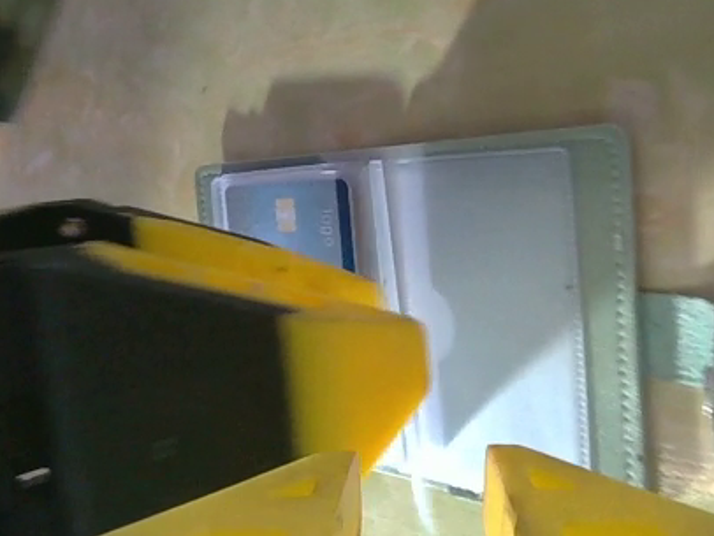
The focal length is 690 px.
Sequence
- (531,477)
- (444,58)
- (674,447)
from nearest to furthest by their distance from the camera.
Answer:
(531,477) < (674,447) < (444,58)

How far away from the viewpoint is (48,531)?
0.104 metres

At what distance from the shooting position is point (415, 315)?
0.656ft

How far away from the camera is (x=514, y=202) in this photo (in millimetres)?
174

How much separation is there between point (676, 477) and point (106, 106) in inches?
10.25

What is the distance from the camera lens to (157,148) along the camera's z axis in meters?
0.282

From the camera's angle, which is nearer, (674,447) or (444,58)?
(674,447)

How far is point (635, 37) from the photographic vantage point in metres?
0.155

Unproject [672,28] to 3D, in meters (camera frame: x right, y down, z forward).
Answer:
(0.073, -0.055, 0.149)

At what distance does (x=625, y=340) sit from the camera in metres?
0.161

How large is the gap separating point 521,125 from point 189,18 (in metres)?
0.144

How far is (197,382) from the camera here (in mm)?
101

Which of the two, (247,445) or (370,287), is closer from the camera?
(247,445)

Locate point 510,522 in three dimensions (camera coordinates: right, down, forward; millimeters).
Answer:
(16, 27, 73)

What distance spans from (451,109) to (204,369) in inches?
4.66

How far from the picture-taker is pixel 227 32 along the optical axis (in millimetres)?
245

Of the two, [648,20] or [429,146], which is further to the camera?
[429,146]

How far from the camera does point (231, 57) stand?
0.807 feet

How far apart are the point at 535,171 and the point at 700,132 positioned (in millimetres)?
40

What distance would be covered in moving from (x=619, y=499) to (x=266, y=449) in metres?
0.051

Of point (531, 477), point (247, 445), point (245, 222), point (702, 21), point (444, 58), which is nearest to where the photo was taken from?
point (531, 477)

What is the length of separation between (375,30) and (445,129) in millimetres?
39

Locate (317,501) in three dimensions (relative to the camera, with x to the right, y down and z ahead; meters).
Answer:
(-0.004, 0.026, 0.078)
